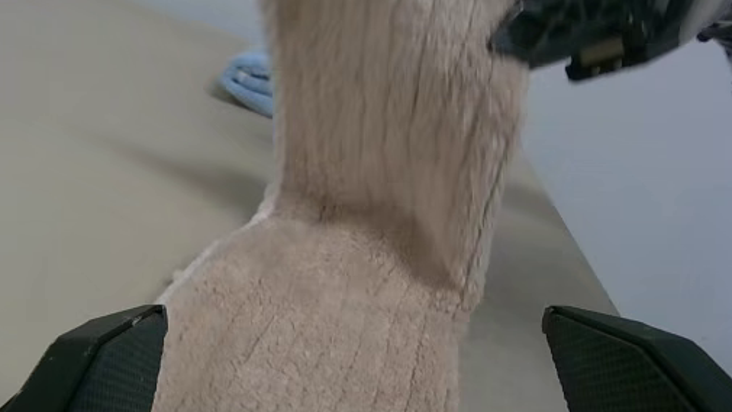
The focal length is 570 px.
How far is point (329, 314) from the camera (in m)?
0.22
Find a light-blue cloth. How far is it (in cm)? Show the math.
Location: (245, 79)
Edges: (244, 53), (248, 108)
Apparent span = sqrt((248 - 244)^2 + (108 - 53)^2) = 55 px
Real span ≈ 4.3 cm
Depth = focal length * real span / apparent span = 570 * 4.3 / 55 = 44.6 cm
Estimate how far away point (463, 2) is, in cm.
22.6
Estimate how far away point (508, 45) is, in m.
0.21
